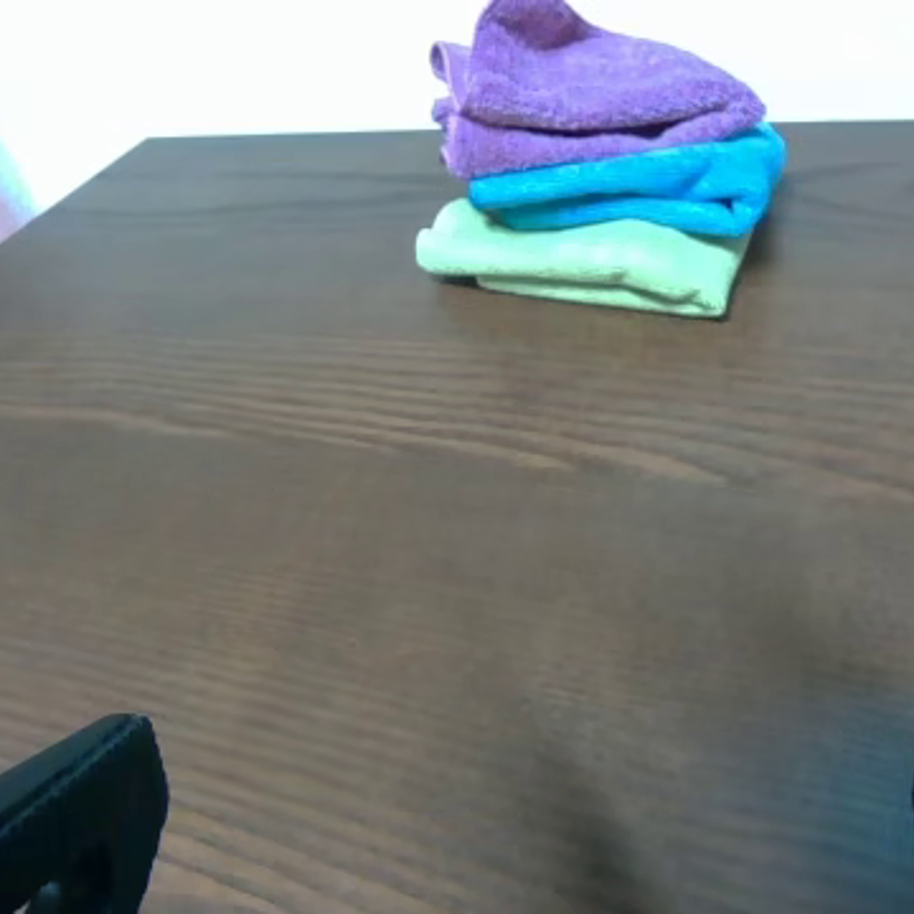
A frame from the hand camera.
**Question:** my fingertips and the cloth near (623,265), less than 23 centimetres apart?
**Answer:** no

